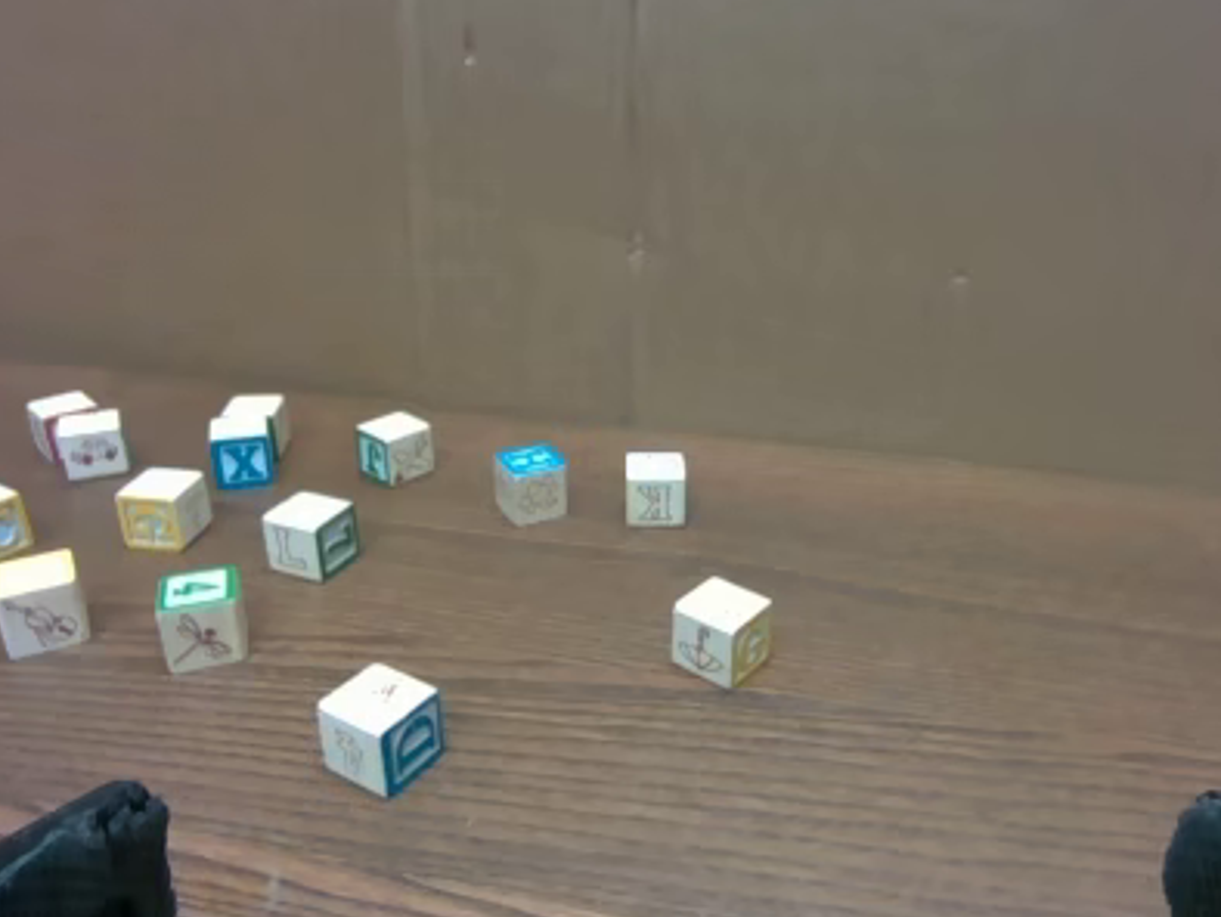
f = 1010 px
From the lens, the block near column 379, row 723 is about 341 millimeters away.
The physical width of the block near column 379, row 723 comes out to 44 millimeters.
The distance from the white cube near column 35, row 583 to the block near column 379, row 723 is 181 millimeters.
